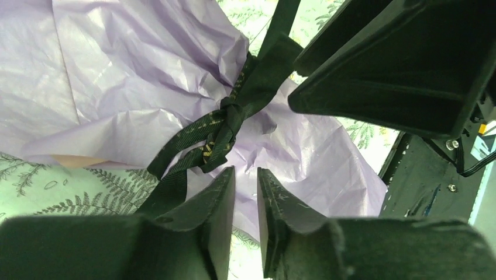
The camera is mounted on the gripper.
1. The purple paper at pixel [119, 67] - right of the hand or not? Reply YES or NO.
NO.
2. I'd like the distance from the camera to the purple paper. (in meters) No need to be exact.
Close to 0.18 meters.
